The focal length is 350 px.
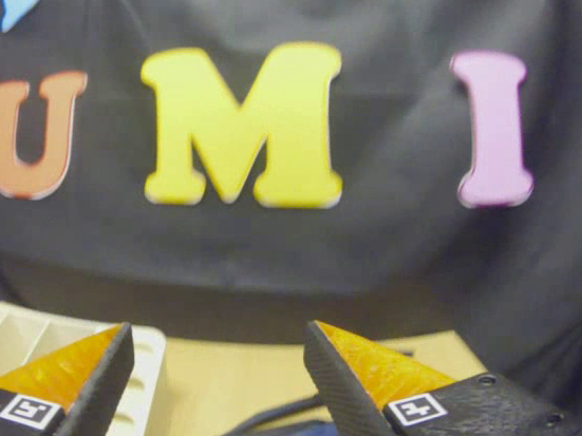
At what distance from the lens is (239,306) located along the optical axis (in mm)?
680

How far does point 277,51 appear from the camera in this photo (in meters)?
0.56

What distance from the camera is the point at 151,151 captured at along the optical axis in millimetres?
606

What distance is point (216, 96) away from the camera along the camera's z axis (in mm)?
583

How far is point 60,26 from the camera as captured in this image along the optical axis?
52.2 centimetres

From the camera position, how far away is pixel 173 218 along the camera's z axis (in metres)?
0.64

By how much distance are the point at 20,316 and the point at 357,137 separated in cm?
67.4

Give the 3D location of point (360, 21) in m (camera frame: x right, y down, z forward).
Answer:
(0.155, -0.410, 0.554)

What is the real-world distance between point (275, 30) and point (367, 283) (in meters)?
0.56

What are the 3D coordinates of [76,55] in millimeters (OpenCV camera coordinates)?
(-418, -385, 540)

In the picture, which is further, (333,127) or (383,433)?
(333,127)

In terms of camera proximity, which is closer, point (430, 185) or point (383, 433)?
point (383, 433)

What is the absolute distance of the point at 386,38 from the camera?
560 mm

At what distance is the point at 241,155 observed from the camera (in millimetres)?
607

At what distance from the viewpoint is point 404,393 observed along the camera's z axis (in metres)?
0.09

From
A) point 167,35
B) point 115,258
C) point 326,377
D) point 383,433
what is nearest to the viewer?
point 383,433

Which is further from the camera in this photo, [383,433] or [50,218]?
[50,218]

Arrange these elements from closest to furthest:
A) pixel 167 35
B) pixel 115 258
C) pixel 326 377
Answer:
pixel 326 377
pixel 167 35
pixel 115 258

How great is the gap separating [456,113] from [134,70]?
24.37 inches

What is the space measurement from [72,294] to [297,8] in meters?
0.84

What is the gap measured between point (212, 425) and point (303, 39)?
0.79 metres

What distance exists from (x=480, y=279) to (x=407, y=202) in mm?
273

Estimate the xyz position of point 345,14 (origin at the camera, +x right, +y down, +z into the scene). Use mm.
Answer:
(129, -428, 552)
